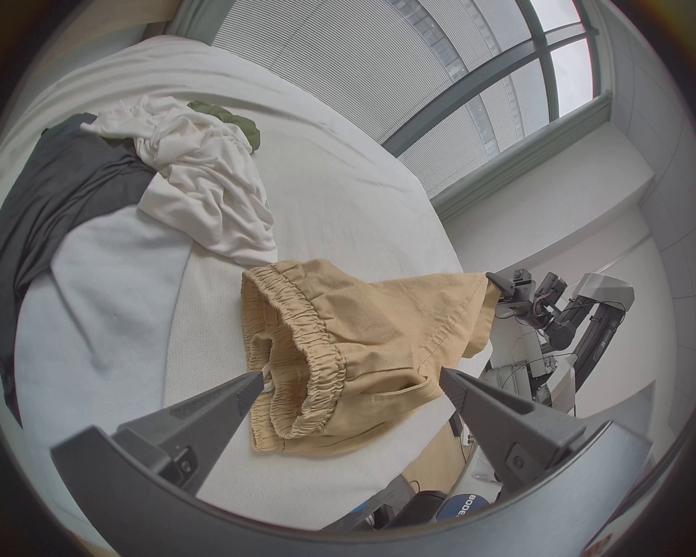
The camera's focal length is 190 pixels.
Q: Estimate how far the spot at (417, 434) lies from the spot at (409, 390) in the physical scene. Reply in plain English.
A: Going straight from the spot at (409, 390) to the spot at (417, 434) covers 9.6 inches.
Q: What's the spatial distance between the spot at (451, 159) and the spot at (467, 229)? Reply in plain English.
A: The 3D distance between the spot at (451, 159) and the spot at (467, 229) comes to 30.7 inches.
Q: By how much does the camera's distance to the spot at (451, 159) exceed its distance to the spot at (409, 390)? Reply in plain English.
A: Subtracting the depth of the spot at (409, 390) from that of the spot at (451, 159) gives 46.6 inches.
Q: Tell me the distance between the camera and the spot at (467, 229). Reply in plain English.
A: The z-distance from the camera to the spot at (467, 229) is 70.1 inches.
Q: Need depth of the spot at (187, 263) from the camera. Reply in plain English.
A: Seen from the camera, the spot at (187, 263) lies at a depth of 6.4 inches.
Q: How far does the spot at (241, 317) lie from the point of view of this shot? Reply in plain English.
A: Along the camera's viewing axis, the spot at (241, 317) is 7.3 inches out.
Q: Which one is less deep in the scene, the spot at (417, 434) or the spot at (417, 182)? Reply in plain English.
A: Comparing the spot at (417, 434) with the spot at (417, 182), the nearer to the camera is the spot at (417, 434).
